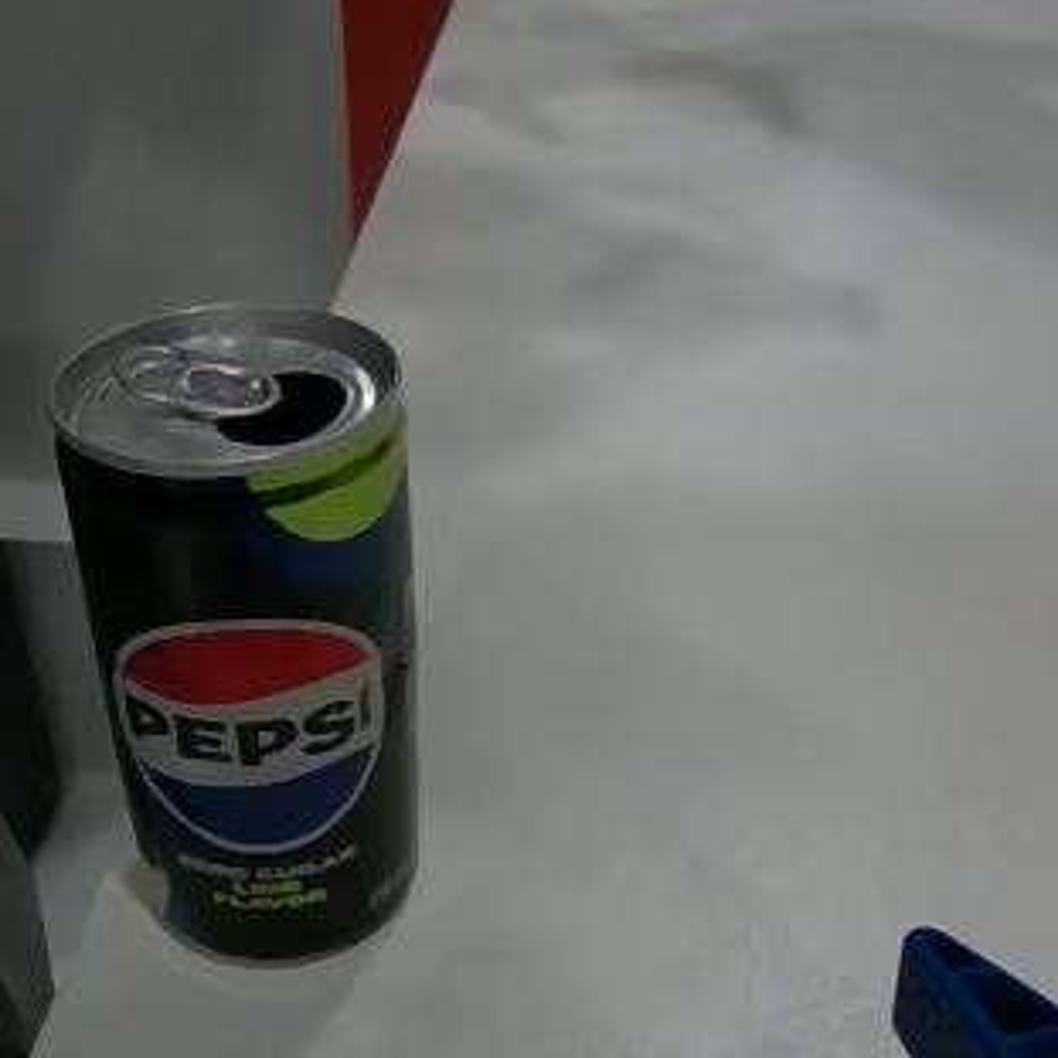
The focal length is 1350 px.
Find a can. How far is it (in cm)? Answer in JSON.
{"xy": [239, 532], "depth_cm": 18.0}
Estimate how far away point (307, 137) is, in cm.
105.5
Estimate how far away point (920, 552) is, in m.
0.334
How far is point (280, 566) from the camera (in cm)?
18.4
